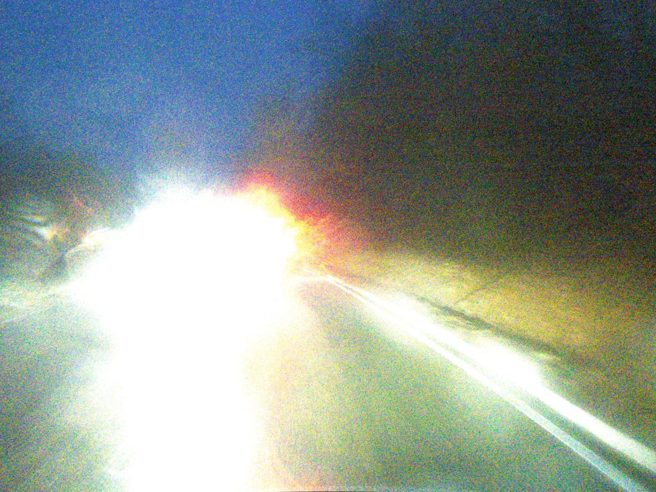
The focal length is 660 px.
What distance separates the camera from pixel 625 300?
30.7ft

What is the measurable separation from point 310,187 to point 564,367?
53.6 meters

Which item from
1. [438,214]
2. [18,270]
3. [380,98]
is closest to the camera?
[18,270]

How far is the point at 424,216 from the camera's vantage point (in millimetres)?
30715

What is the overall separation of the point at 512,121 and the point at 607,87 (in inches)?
218

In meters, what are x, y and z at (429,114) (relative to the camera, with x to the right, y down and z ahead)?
(4.05, -4.99, 26.25)

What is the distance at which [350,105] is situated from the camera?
32098 mm

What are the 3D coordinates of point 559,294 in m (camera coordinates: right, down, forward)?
(3.93, 0.79, 11.22)

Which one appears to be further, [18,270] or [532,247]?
[18,270]

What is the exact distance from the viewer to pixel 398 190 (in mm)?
33628

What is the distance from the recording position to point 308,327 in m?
11.6

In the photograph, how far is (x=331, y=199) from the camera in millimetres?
53671

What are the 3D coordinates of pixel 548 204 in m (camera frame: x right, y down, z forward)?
(5.43, -0.98, 16.29)

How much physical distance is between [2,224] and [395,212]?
50551mm

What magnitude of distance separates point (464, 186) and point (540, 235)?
9.04m

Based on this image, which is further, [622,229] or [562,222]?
[562,222]

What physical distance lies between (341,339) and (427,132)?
16602 millimetres

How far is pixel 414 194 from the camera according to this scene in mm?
32356

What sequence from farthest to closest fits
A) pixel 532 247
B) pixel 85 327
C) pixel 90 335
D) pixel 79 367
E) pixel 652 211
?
pixel 532 247, pixel 652 211, pixel 85 327, pixel 90 335, pixel 79 367

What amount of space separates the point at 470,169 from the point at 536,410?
1879cm

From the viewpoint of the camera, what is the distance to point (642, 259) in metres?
10.4

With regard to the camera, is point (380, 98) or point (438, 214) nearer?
point (438, 214)

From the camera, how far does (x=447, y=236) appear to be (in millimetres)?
23171
